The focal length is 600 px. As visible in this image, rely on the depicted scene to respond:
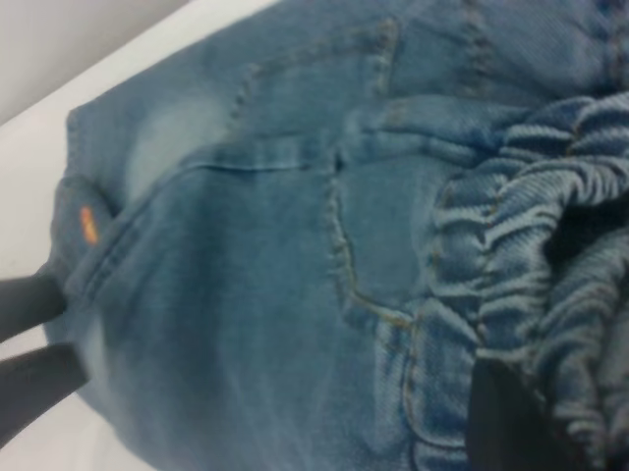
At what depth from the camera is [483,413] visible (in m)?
0.095

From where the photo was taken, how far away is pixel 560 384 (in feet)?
0.405

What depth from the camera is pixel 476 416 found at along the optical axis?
0.314 feet

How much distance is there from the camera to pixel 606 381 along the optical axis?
0.105 meters

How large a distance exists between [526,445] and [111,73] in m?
0.459

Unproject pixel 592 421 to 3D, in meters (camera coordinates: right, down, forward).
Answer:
(0.052, 0.034, 0.112)

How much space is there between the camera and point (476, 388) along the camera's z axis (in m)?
0.105

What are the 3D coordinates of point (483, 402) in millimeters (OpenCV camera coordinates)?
(28, 27, 98)

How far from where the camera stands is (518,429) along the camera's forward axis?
0.088m

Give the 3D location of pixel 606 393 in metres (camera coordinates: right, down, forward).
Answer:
(0.052, 0.027, 0.105)

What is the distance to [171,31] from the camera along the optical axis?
40.1 cm

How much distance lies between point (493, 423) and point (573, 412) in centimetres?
3.8

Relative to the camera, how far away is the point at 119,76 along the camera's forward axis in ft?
1.503

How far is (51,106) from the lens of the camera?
576 millimetres
